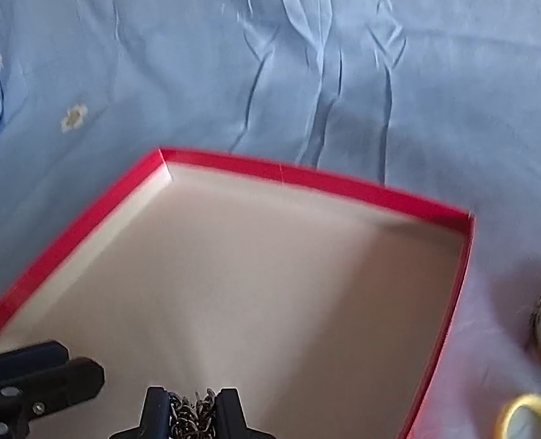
How far does the camera sit from the spot at (10, 329)? A rough figure will do.
Approximately 19 cm

How far does the camera sit from the spot at (327, 401)? A rough figure will do.
Approximately 15 cm

How far does the camera sit from the spot at (205, 15)? A rough figure will do.
Approximately 40 cm

How far does the camera sit from the spot at (108, 119)? A rough figure will do.
Approximately 44 cm

How far does the camera sit from the spot at (11, 433)? A rough figure will do.
Approximately 9 cm

